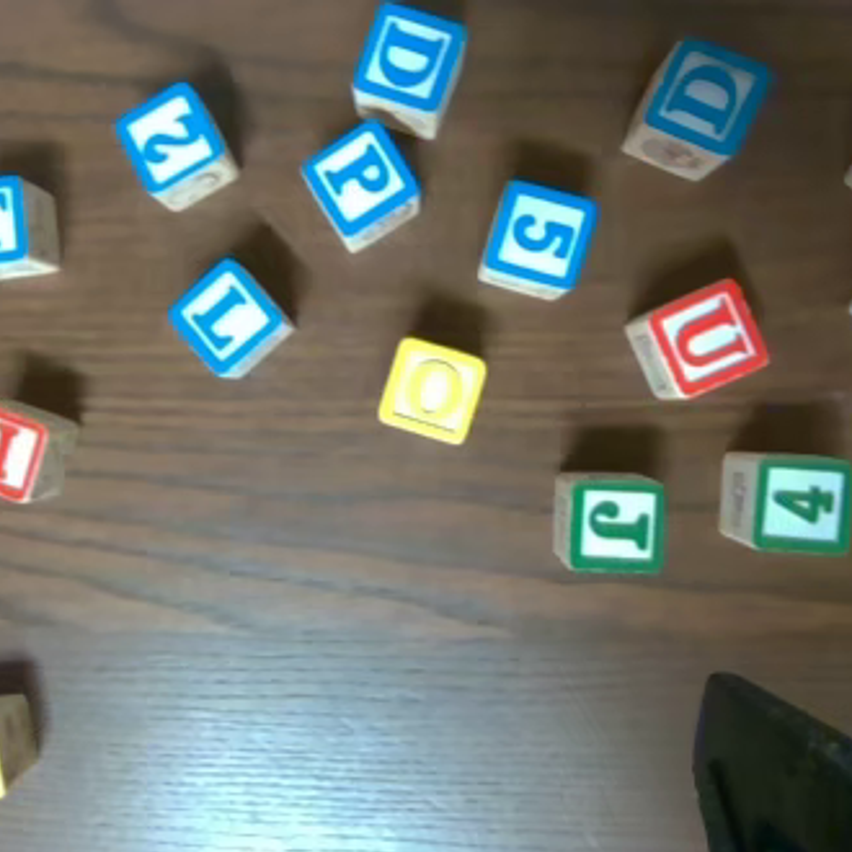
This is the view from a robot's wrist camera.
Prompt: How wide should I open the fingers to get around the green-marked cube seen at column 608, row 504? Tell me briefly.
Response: Around 3 centimeters across.

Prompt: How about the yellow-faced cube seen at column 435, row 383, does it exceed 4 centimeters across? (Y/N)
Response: N

